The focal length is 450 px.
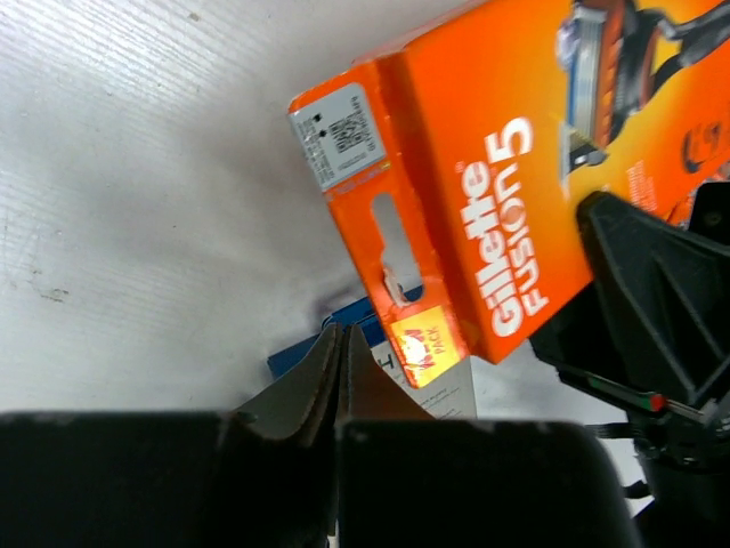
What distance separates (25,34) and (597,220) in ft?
0.688

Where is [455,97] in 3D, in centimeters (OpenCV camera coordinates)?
(2.2, -4.4, 10.8)

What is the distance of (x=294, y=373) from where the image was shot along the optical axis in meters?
0.098

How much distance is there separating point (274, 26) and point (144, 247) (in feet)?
0.375

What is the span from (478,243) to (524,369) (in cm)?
27.4

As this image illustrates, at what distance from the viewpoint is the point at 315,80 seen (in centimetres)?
21.3

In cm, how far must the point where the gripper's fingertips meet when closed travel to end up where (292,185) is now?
10.4

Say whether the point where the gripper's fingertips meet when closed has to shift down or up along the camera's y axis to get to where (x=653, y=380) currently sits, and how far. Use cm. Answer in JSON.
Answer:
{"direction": "down", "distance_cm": 2.0}

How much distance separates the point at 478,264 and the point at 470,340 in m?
0.029

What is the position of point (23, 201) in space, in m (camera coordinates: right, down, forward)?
(-0.135, -0.031, 0.176)

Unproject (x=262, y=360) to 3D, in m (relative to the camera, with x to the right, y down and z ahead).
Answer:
(-0.056, 0.045, 0.250)

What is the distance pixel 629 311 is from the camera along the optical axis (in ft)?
0.509

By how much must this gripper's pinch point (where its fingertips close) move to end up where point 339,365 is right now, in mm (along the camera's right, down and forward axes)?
(0, 3, -45)

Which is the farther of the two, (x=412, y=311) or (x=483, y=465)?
(x=412, y=311)

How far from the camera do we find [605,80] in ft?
0.438

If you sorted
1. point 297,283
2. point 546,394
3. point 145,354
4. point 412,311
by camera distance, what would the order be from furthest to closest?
point 546,394
point 297,283
point 145,354
point 412,311

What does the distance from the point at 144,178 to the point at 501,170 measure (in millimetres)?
151

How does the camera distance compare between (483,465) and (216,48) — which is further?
(216,48)

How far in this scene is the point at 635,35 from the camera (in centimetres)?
13.5

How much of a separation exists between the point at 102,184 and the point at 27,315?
65 millimetres

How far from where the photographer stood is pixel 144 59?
179 millimetres

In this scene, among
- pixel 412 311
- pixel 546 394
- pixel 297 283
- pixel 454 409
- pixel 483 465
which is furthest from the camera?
pixel 546 394

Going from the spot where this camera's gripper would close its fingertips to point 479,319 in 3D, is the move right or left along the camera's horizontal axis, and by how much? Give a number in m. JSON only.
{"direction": "right", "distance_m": 0.040}

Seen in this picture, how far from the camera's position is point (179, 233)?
8.17 inches

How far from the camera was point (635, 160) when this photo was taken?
0.502 ft

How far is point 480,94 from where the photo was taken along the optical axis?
0.365 feet

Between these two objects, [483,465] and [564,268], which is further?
[564,268]
